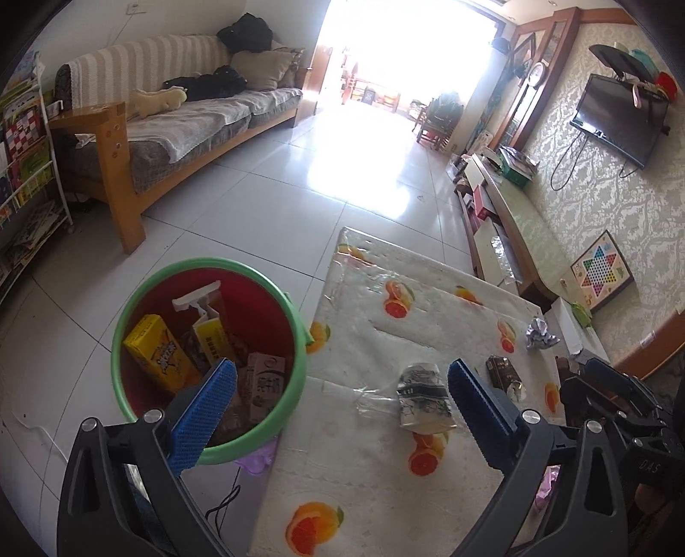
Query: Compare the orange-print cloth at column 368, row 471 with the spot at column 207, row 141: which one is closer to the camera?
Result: It looks like the orange-print cloth at column 368, row 471 is nearer.
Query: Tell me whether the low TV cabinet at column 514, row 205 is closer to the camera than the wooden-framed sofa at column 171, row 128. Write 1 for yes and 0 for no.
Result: 0
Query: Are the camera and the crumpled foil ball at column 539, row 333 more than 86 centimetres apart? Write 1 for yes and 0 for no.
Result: 0
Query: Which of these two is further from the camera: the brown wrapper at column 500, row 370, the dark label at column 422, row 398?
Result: The farther one is the brown wrapper.
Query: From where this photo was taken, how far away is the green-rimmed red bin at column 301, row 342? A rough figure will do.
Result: Looks like 28 centimetres.
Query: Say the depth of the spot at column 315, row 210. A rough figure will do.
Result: The depth is 129 centimetres.
